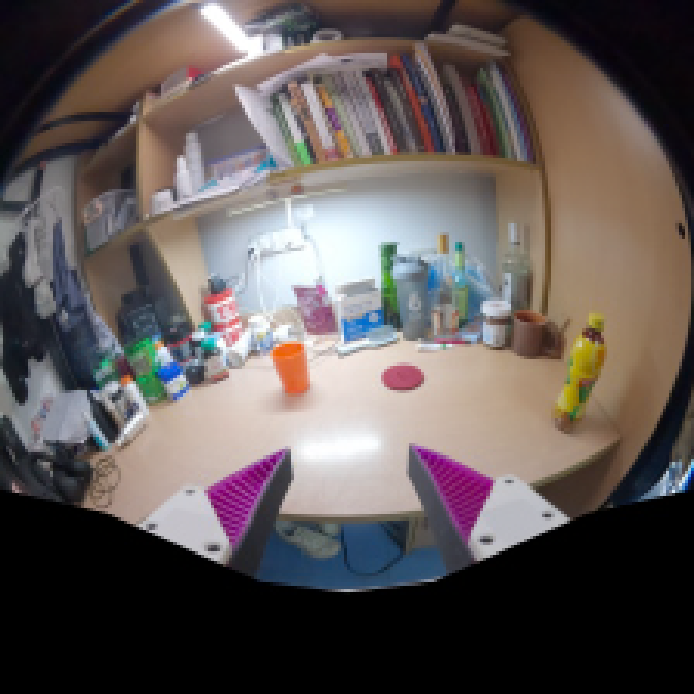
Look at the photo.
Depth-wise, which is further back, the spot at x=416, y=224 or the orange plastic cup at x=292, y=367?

spot at x=416, y=224

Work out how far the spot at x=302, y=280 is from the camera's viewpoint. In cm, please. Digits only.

94.7

